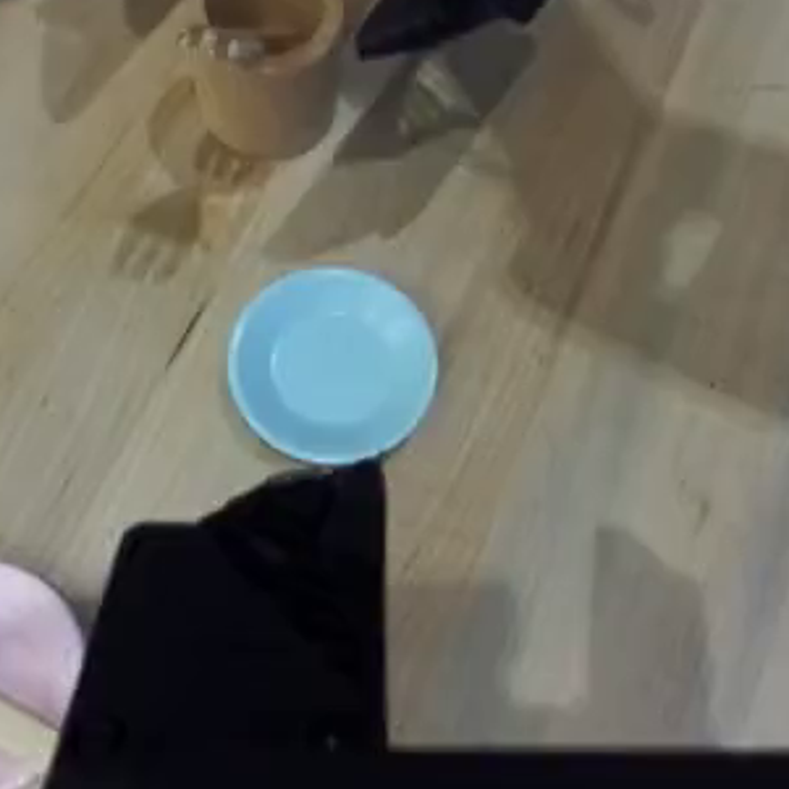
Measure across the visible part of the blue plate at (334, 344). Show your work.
Real size ≈ 7.8 cm
Opposite edges: (229, 366), (436, 366)
Apparent size = 436 - 229 = 207 px
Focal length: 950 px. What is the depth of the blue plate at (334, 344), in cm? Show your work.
Distance = focal length × real size / apparent size = 950 × 7.8 / 207 = 35.8 cm
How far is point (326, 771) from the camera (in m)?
0.095
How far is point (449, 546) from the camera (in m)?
0.356
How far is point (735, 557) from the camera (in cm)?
36.7
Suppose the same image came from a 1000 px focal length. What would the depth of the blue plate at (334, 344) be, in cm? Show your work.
Distance = focal length × real size / apparent size = 1000 × 7.8 / 207 = 37.7 cm
